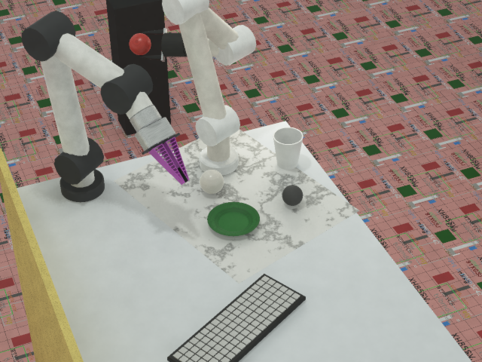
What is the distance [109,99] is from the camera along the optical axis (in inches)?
103.63

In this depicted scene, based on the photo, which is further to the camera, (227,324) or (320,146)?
(320,146)

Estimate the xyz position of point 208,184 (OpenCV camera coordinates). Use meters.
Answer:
(-0.087, 0.009, 2.826)

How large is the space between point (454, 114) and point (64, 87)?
2313mm

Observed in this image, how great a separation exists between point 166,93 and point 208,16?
5.329ft

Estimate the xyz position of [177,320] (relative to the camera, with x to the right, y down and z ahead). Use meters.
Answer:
(-0.153, 0.334, 2.496)

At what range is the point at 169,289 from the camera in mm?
2579

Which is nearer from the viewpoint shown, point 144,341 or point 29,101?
point 144,341

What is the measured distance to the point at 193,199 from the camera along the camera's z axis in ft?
9.354

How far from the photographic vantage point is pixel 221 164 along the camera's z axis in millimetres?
2915

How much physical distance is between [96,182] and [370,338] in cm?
89.4

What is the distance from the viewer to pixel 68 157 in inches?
108.87

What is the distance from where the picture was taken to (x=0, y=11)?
17.264ft

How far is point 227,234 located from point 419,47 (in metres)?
2.529

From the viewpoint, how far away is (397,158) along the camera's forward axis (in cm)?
427.2

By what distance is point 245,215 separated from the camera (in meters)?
2.789

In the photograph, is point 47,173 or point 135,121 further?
point 47,173

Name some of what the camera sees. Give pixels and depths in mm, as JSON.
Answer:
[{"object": "cup", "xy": [288, 147], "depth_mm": 2887}, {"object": "plate", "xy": [233, 219], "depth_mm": 2779}]
